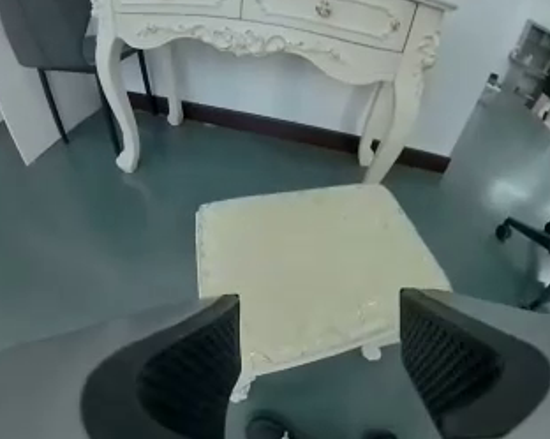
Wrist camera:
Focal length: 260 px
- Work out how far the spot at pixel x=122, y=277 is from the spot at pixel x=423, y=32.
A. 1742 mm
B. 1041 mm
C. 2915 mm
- B
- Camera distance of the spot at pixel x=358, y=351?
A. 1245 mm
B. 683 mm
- B
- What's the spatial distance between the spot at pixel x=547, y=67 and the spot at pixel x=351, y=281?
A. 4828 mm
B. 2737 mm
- A
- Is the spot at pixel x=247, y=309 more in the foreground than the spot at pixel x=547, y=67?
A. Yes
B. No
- A
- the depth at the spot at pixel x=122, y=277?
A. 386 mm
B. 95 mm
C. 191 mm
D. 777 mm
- D
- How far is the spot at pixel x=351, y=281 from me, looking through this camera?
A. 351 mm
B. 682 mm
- A
